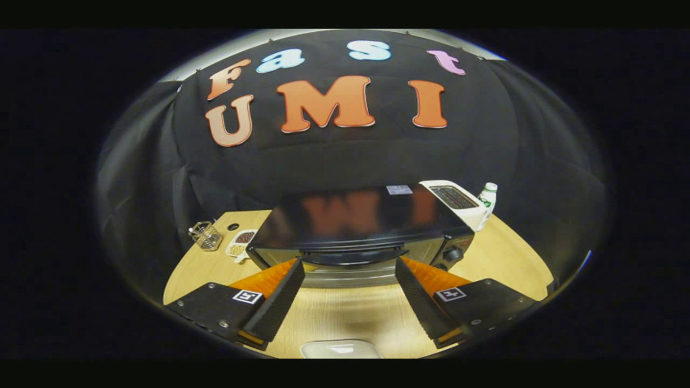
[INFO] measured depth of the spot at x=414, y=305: 9.6cm
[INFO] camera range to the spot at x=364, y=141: 65.0cm
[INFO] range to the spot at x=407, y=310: 28.2cm
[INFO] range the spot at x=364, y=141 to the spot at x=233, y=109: 61.8cm
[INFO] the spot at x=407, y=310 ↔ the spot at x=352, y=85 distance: 80.5cm
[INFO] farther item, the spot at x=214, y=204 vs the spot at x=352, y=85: the spot at x=214, y=204
